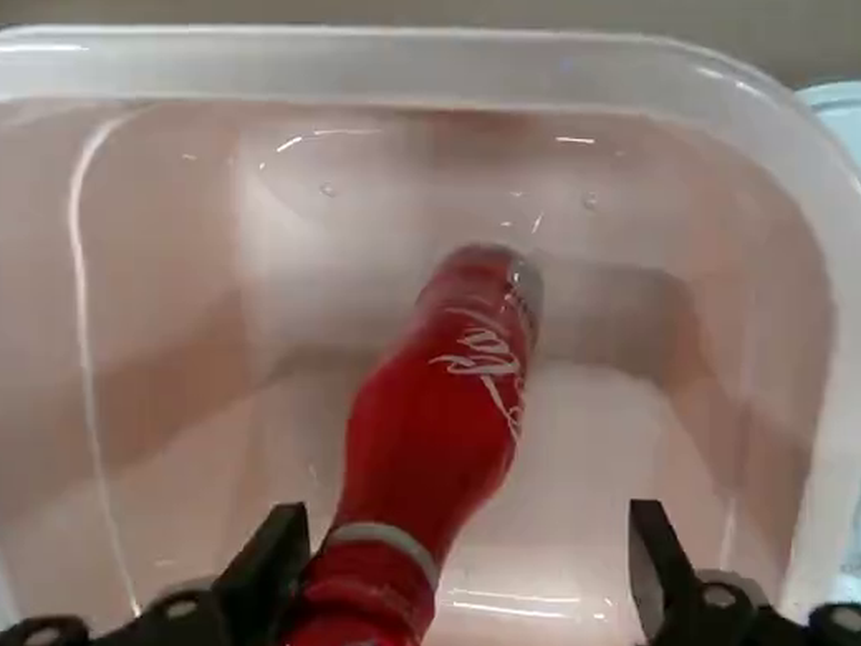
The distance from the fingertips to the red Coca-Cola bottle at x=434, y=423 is 25 mm.
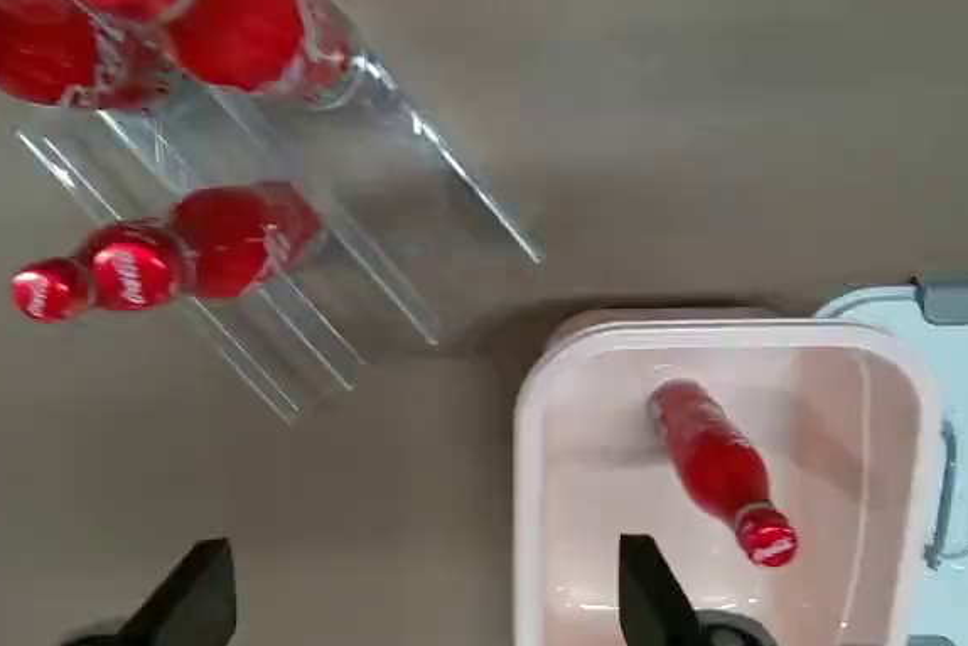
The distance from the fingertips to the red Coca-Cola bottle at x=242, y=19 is 161 mm.
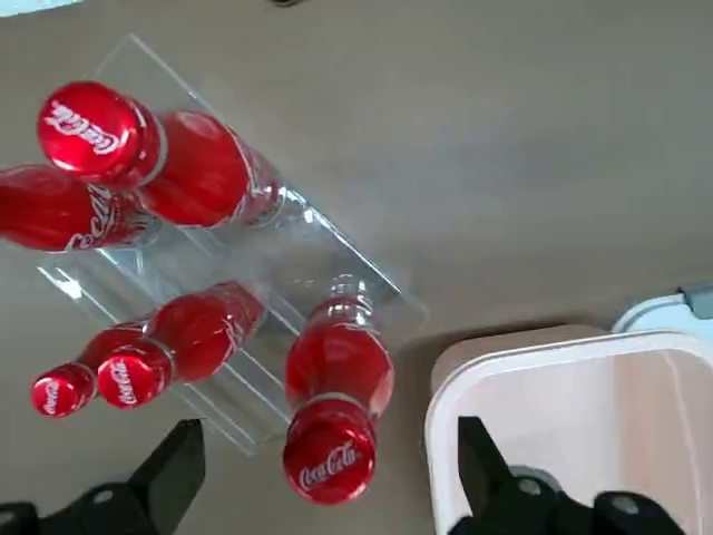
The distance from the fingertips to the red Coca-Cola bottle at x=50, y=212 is 207 mm.
